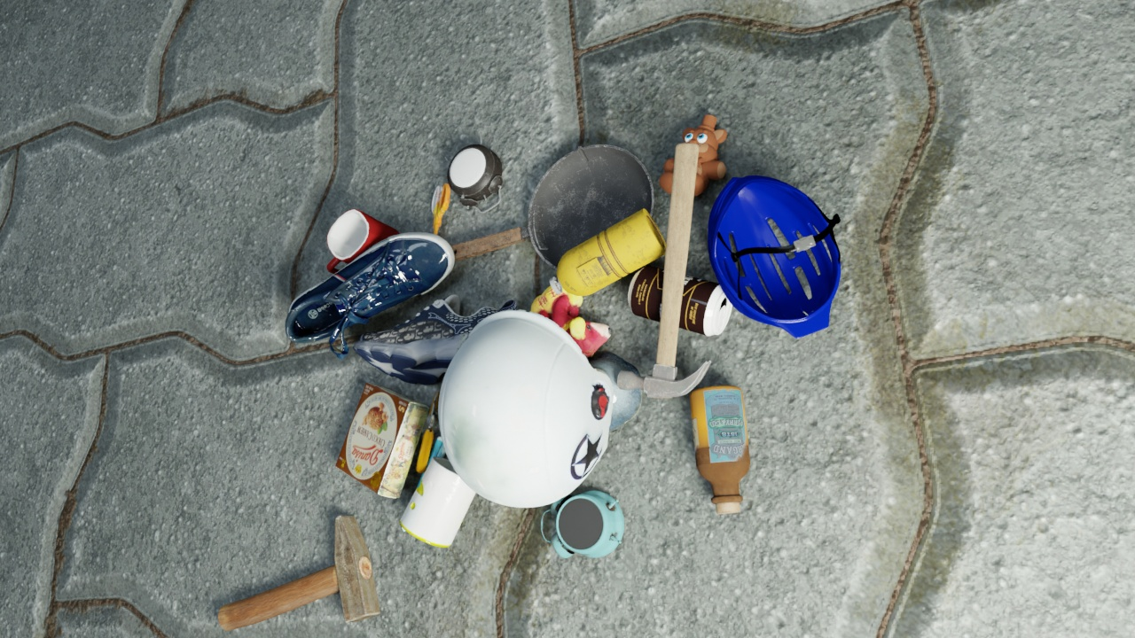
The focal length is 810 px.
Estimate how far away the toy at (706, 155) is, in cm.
114.5
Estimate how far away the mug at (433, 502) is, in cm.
118.5
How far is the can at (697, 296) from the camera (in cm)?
110.0
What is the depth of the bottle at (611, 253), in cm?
112.6
